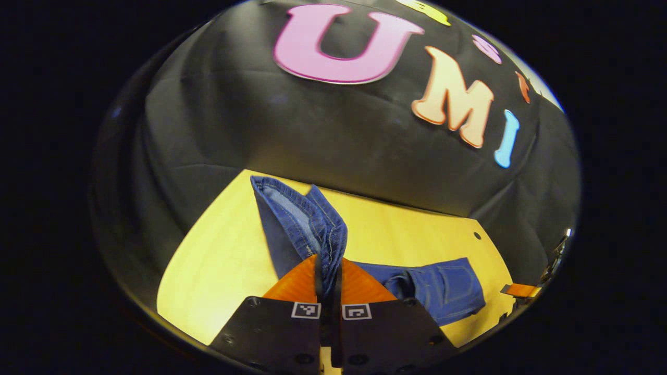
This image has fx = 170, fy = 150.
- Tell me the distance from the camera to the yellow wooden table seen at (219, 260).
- About 23.0 cm.
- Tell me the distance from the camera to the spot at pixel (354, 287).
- About 9.0 cm.
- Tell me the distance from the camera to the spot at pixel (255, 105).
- About 33.8 cm.
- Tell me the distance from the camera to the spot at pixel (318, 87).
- About 31.0 cm.
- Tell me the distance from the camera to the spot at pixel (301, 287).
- About 8.8 cm.
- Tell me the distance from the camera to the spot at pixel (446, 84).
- About 25.2 cm.
